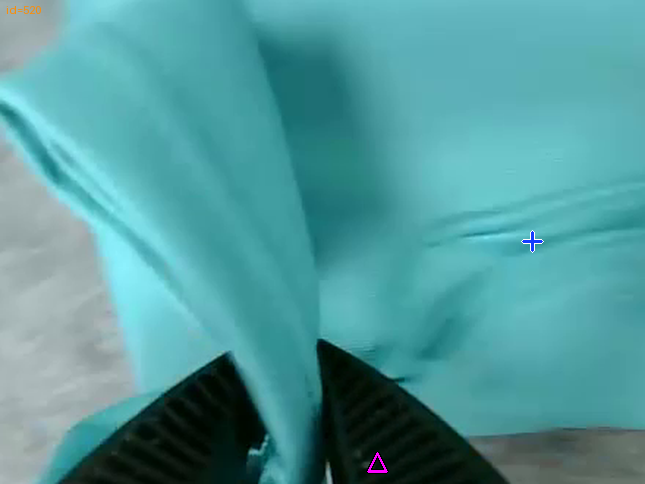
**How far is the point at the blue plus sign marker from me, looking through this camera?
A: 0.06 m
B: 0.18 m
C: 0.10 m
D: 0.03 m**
B: 0.18 m

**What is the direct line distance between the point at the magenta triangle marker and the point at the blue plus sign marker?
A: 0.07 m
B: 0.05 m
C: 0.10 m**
C: 0.10 m

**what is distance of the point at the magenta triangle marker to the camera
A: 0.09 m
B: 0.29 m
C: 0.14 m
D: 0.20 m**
A: 0.09 m

